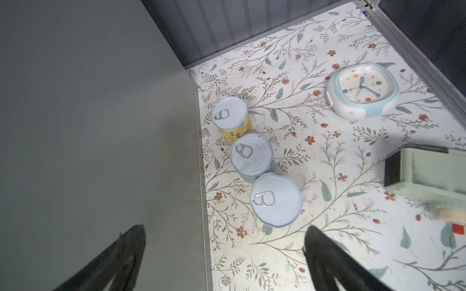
The estimated distance from the clock at column 363, row 90 to the white-lidded can at column 253, row 162 is 23.6 centimetres.
The width of the white-lidded can at column 253, row 162 is 7.4 centimetres.
